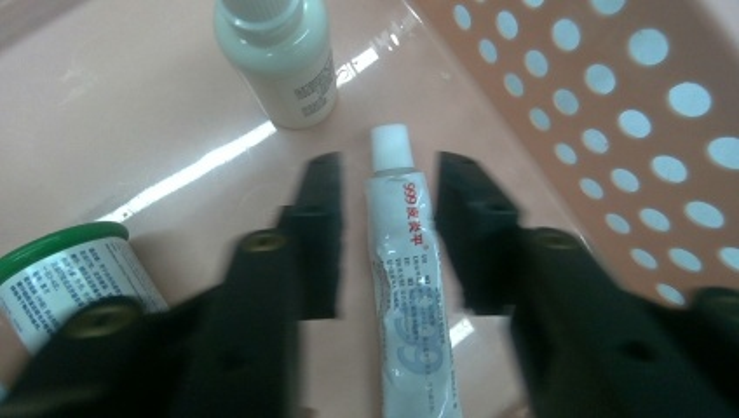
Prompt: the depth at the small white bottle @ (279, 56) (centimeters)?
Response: 10 centimeters

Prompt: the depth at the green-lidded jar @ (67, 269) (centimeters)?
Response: 11 centimeters

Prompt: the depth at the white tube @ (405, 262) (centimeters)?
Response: 12 centimeters

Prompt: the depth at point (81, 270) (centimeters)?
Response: 11 centimeters

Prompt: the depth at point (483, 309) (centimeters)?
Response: 9 centimeters

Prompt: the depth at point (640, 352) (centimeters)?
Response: 5 centimeters

